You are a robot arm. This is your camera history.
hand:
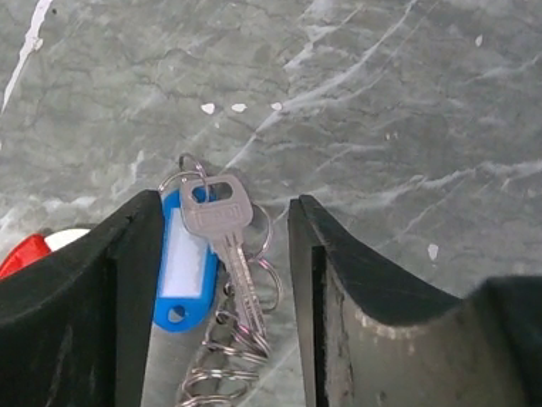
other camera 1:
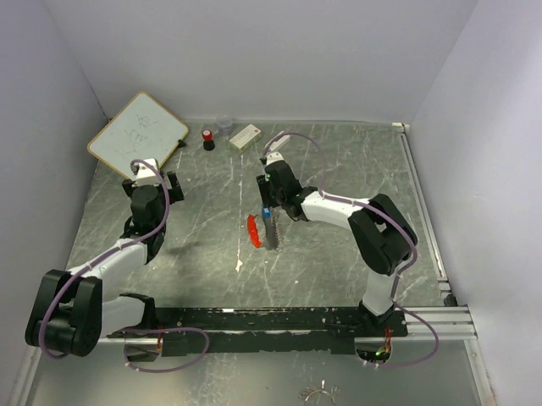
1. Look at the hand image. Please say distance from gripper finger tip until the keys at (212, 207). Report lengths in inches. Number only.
1.6
